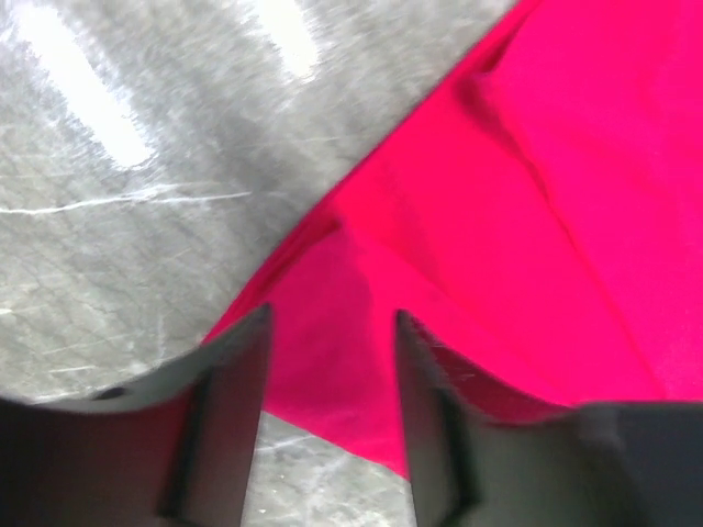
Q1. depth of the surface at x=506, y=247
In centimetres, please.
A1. The depth is 19.5 centimetres.

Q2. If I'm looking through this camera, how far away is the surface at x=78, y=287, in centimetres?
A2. Looks like 16.1 centimetres.

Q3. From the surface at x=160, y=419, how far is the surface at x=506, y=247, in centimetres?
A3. The distance is about 16.8 centimetres.

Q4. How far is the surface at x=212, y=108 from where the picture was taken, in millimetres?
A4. Looks like 147 millimetres.

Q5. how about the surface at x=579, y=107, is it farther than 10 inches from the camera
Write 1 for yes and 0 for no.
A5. 0

